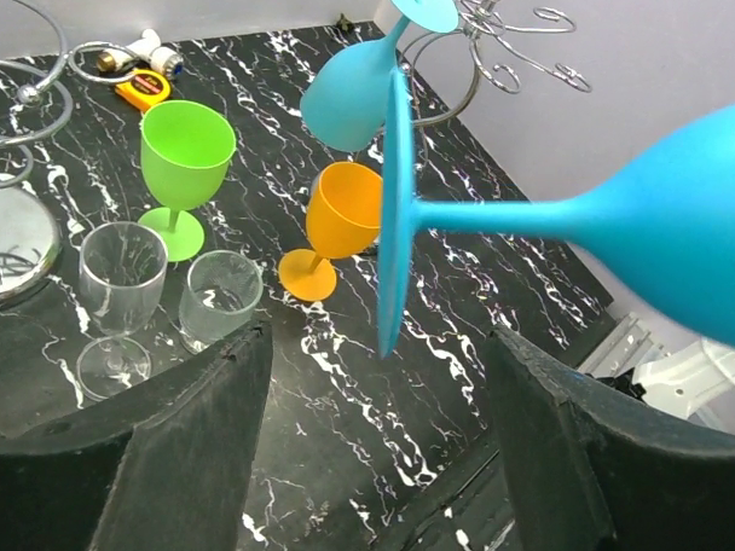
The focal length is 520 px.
gripper approach distance the green cup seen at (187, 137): 0.34 m
the green cup left-right relation to gripper: left
